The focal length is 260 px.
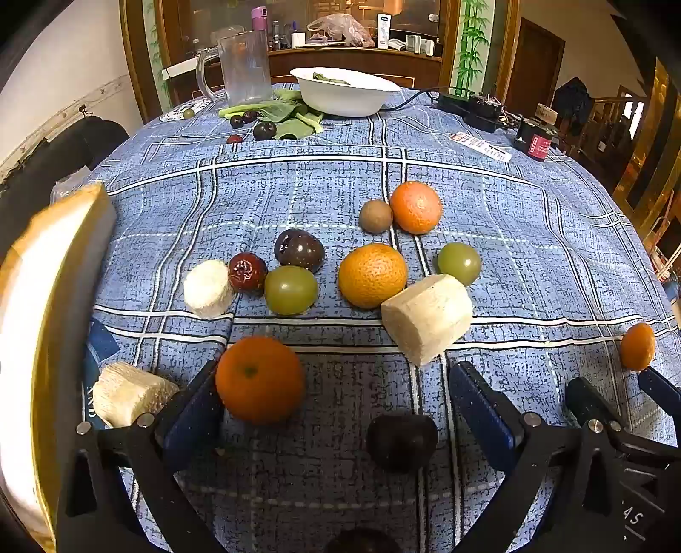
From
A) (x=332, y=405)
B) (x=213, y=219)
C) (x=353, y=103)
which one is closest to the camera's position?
(x=332, y=405)

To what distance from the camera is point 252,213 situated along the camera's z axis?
174 millimetres

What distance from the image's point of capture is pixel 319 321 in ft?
0.419

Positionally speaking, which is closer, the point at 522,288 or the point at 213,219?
the point at 522,288

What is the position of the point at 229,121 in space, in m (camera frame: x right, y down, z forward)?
(-0.171, -0.257, 0.322)

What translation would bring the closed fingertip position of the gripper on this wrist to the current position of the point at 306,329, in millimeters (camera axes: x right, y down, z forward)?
(-16, -14, -5)

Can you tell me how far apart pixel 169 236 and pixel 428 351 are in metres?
0.189

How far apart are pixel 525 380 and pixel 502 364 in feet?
0.055

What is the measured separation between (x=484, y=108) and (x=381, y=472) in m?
0.456

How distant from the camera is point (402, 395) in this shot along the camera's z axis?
10.6cm

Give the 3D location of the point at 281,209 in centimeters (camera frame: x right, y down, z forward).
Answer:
(-4.1, -5.4, 17.7)

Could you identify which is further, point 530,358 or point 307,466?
point 530,358

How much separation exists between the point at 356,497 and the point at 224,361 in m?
0.076

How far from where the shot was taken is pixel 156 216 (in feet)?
0.604

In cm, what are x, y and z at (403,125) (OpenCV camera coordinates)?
(8.4, -21.0, 28.7)

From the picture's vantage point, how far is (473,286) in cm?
14.1

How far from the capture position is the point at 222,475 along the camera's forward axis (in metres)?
0.081

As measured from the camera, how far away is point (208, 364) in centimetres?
9.7

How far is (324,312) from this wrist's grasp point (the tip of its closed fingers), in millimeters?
23

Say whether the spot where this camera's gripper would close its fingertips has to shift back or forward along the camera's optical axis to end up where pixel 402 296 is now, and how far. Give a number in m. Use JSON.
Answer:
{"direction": "back", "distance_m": 0.024}

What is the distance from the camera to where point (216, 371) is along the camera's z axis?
9.4 cm

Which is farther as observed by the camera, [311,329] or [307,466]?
[311,329]

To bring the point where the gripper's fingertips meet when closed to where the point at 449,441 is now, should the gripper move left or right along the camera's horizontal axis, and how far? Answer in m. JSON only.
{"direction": "right", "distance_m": 0.048}

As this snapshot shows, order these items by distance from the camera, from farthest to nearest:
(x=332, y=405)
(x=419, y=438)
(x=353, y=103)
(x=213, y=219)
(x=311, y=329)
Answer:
1. (x=353, y=103)
2. (x=213, y=219)
3. (x=311, y=329)
4. (x=332, y=405)
5. (x=419, y=438)

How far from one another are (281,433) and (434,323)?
0.255ft

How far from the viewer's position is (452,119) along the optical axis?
0.331 metres

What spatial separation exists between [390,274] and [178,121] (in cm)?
51.9
